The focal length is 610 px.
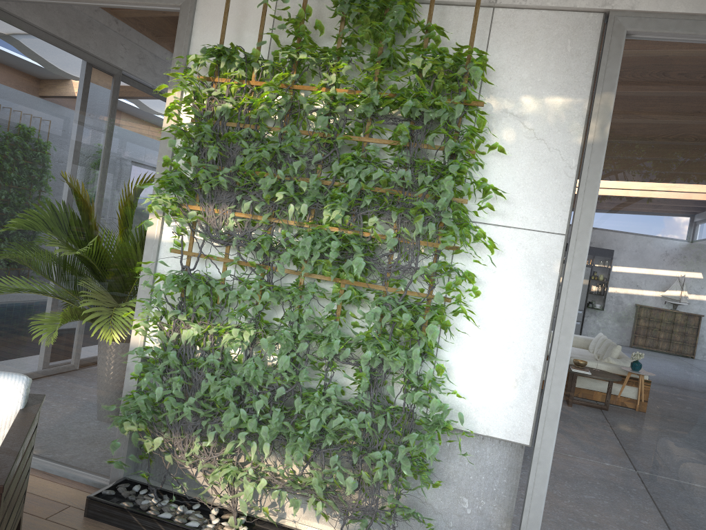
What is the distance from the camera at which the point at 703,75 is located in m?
2.54

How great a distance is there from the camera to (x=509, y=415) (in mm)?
2717

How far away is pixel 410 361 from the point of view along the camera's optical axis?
266cm

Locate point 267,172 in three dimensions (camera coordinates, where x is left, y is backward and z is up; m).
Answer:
(0.38, -2.76, 0.42)

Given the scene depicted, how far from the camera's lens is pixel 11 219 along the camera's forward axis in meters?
3.48

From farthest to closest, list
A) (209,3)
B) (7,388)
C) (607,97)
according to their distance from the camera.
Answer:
(209,3) > (607,97) > (7,388)

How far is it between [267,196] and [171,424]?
45.9 inches

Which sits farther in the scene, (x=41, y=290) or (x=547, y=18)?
(x=41, y=290)

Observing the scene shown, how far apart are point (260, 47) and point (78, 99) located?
1171mm

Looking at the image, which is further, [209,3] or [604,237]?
[209,3]

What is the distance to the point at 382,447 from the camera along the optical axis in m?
2.72

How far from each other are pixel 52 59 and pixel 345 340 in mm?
2305

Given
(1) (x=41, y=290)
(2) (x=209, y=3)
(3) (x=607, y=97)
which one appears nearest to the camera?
(3) (x=607, y=97)

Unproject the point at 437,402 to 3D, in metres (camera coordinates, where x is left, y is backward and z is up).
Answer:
(-0.36, -2.60, -0.58)

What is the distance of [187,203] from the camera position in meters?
2.99

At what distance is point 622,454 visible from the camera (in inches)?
103

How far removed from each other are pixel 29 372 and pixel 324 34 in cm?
245

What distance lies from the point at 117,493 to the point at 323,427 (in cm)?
117

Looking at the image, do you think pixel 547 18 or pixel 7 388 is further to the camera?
pixel 547 18

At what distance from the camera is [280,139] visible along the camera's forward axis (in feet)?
9.41

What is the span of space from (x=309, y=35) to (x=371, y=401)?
1.73 metres

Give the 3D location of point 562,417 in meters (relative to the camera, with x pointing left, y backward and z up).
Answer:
(-0.92, -2.68, -0.67)

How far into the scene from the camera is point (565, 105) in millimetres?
2669
